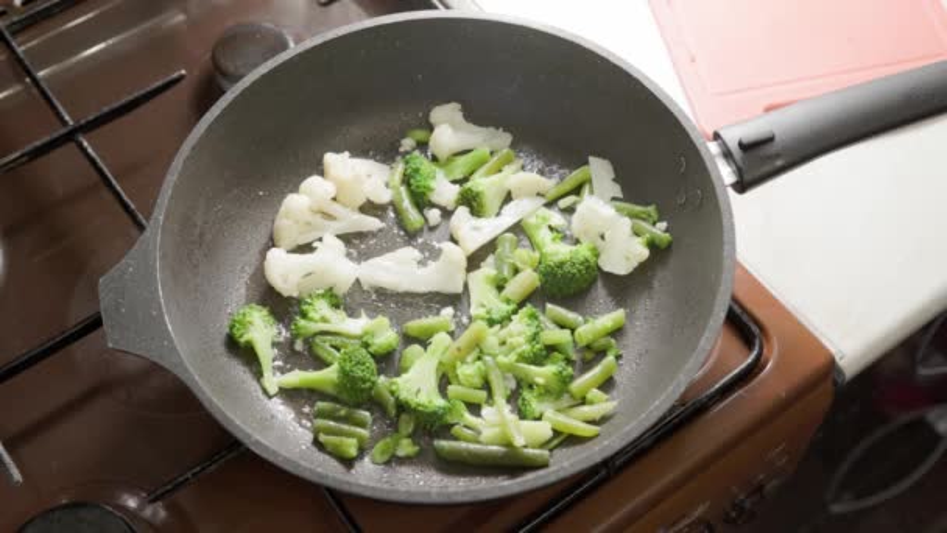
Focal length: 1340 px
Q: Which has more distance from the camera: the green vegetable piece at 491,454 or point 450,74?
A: point 450,74
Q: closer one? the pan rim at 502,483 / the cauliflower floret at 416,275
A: pan rim
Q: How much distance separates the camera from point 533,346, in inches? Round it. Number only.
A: 26
